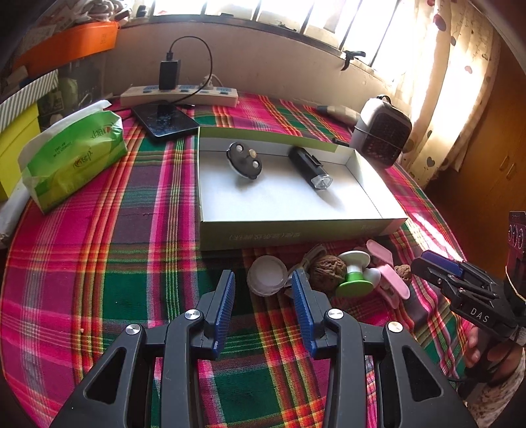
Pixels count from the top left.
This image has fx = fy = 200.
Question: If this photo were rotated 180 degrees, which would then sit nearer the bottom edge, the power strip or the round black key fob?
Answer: the power strip

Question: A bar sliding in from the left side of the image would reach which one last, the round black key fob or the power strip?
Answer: the round black key fob

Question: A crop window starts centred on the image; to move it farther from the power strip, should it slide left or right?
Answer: right

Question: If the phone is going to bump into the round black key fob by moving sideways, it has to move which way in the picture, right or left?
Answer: right

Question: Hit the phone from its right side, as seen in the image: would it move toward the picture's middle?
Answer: no

